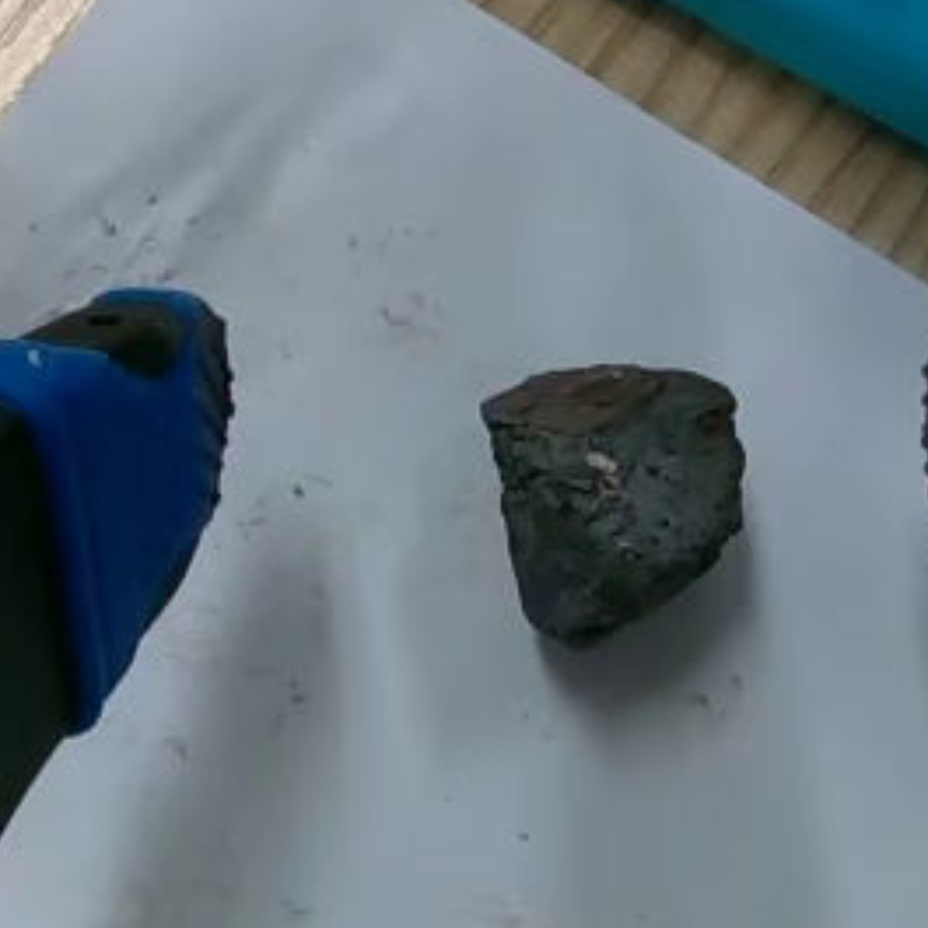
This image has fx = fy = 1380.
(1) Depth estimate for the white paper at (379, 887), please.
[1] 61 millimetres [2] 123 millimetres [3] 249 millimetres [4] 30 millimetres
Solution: [2] 123 millimetres
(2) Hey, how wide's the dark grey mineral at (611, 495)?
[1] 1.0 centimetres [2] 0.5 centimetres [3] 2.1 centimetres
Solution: [3] 2.1 centimetres
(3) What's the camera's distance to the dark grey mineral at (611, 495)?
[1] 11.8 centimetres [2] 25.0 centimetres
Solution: [1] 11.8 centimetres
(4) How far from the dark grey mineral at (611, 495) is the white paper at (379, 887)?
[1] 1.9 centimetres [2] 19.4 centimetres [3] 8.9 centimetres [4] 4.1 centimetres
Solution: [4] 4.1 centimetres
